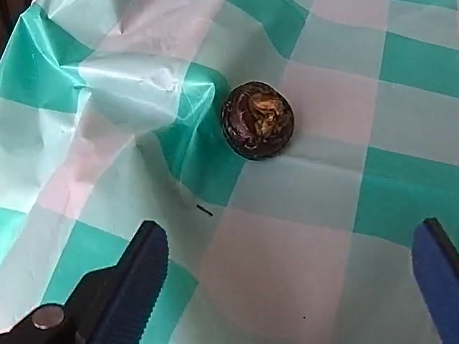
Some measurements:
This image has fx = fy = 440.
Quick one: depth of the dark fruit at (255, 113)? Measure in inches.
8.1

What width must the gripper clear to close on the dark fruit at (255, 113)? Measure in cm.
3.5

